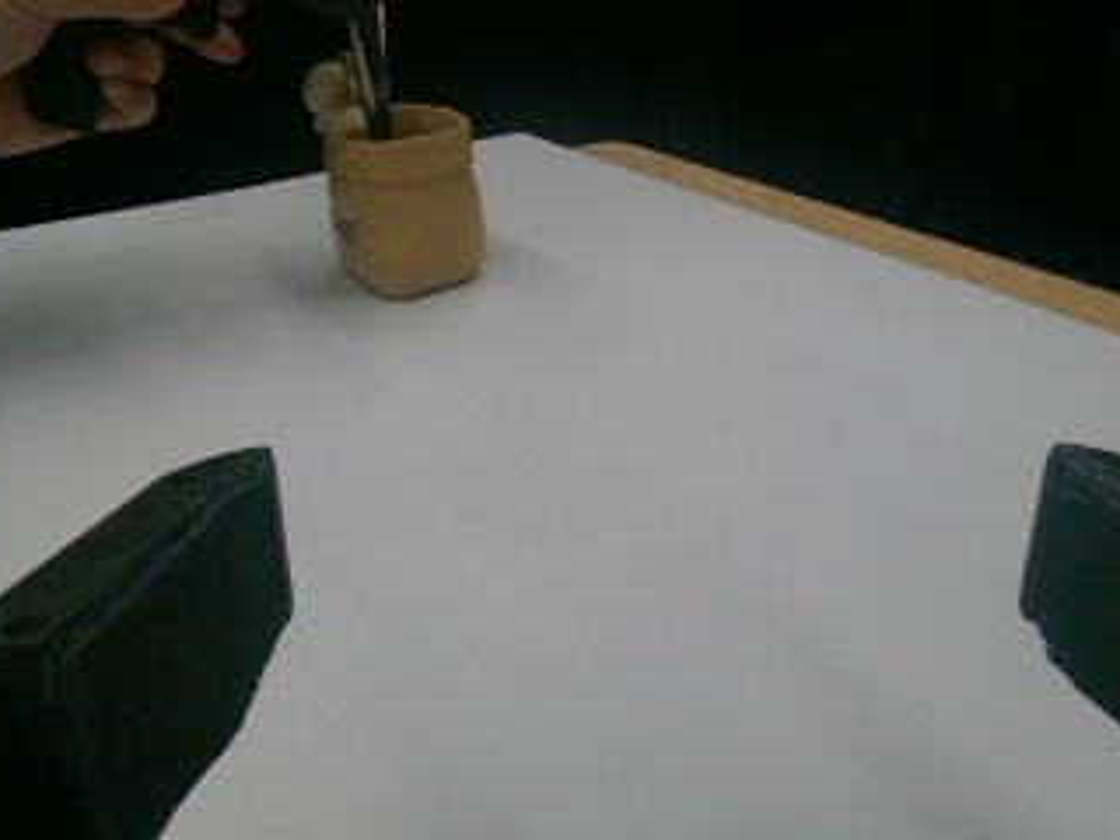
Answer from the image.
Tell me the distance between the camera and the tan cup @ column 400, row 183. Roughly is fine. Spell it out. three hundred fifty millimetres
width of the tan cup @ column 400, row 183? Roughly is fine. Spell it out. sixty-nine millimetres
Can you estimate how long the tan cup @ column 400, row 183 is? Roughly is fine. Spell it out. ninety-seven millimetres
